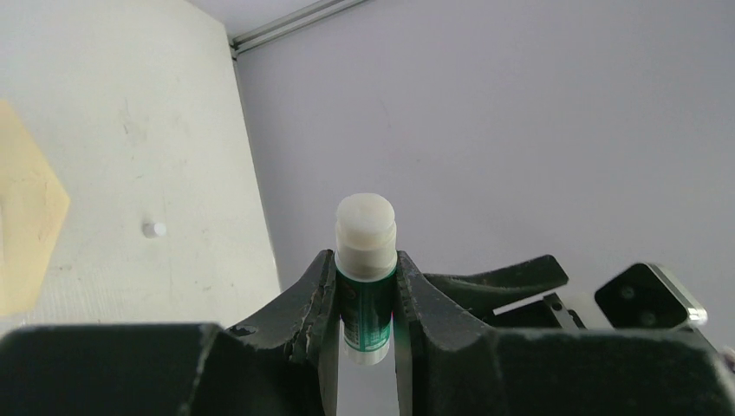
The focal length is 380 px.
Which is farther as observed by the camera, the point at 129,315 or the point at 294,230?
the point at 294,230

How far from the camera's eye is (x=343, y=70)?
2.583 feet

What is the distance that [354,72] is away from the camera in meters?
0.78

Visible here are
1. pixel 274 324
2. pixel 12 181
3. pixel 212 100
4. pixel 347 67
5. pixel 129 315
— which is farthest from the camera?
pixel 347 67

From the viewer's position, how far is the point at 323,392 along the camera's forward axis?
0.09 metres

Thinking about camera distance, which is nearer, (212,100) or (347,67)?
(212,100)

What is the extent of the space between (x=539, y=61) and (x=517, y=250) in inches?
13.69

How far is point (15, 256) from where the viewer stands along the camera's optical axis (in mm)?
369

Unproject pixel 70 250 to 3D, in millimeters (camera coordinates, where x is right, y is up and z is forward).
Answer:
(-341, -45, 419)

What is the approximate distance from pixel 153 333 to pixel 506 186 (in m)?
0.72

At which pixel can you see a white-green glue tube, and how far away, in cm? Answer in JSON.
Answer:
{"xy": [367, 287], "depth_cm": 11.9}

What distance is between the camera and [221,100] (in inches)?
29.11

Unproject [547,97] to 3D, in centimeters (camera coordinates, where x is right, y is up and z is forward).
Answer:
(31.6, 20.4, 67.8)

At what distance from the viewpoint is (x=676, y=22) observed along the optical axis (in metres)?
0.62

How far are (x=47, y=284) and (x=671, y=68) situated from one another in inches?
36.49

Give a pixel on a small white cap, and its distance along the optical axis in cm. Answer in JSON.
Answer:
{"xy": [154, 229], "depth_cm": 52.2}

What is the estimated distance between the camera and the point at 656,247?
2.083 feet

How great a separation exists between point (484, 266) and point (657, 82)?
42.9 centimetres

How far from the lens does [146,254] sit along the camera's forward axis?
508 millimetres
